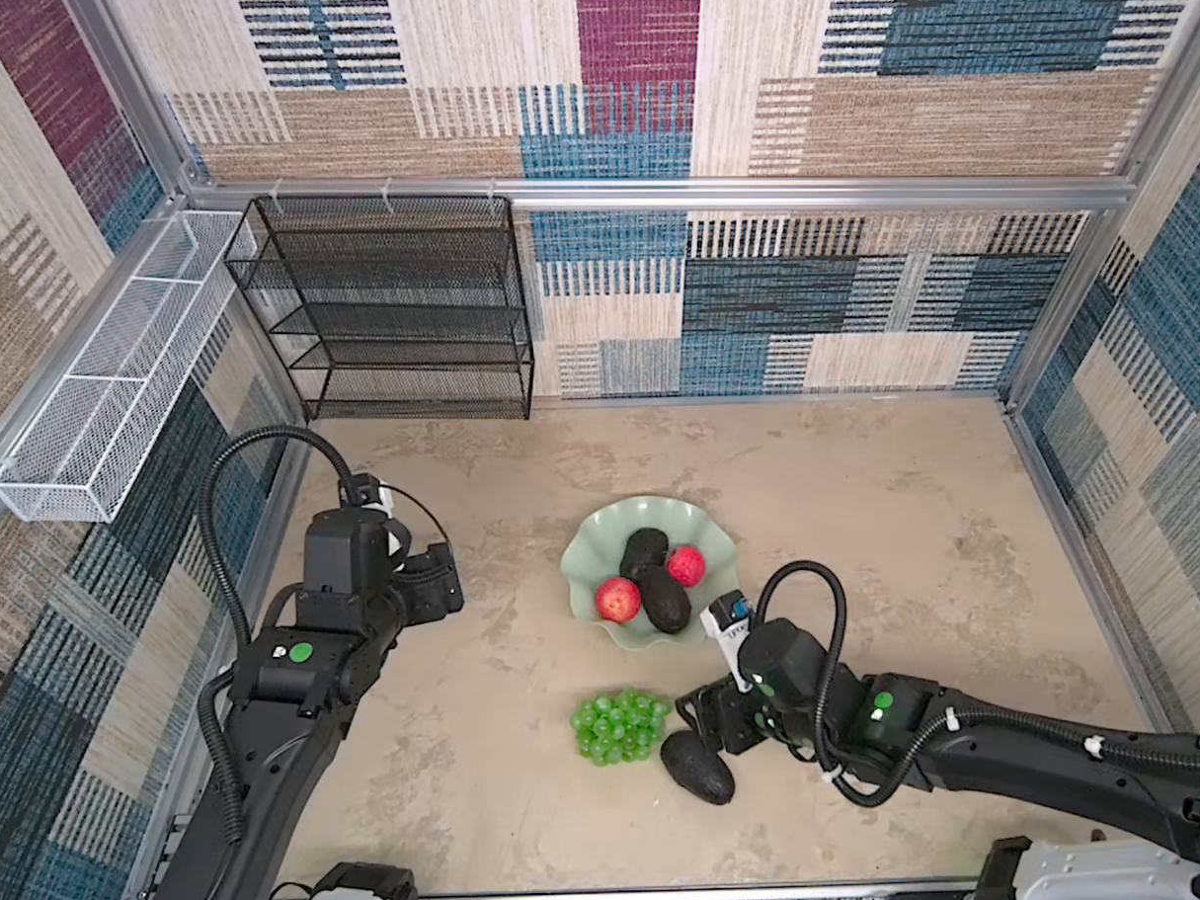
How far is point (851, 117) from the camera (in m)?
0.914
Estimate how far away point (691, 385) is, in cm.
125.5
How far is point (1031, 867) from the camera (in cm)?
63.6
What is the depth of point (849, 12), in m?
0.818
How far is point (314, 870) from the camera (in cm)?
67.0
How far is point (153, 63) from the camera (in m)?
0.847
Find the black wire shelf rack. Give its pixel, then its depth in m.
(412, 304), 1.123 m
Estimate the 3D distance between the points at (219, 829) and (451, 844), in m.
0.425
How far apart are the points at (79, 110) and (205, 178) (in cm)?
15.9
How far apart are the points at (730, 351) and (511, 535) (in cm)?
46.3
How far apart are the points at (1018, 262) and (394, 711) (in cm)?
105.0
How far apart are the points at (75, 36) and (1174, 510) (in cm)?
135.7
